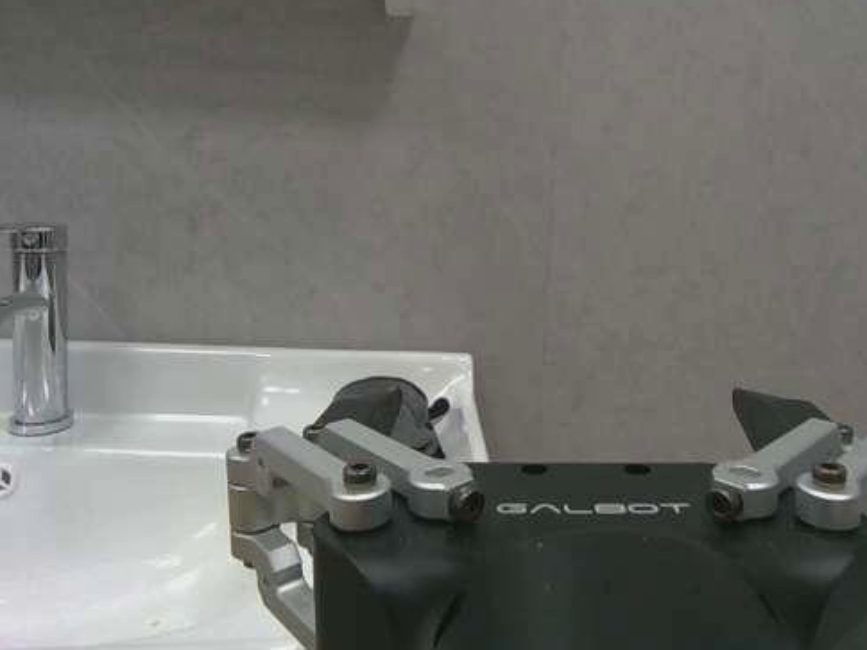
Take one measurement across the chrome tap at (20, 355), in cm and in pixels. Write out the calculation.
Actual span: about 19.2 cm
Endpoints: (16, 224), (23, 434)
Apparent span = sqrt((23 - 16)^2 + (434 - 224)^2) = 210 px
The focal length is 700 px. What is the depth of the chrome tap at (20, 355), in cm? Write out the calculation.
Depth = focal length * actual span / apparent span = 700 * 19.2 / 210 = 64.0 cm
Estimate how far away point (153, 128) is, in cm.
71.4
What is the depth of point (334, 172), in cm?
74.6
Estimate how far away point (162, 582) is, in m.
0.57
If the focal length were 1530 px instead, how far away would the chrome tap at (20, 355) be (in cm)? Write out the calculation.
Depth = focal length * actual span / apparent span = 1530 * 19.2 / 210 = 139.9 cm
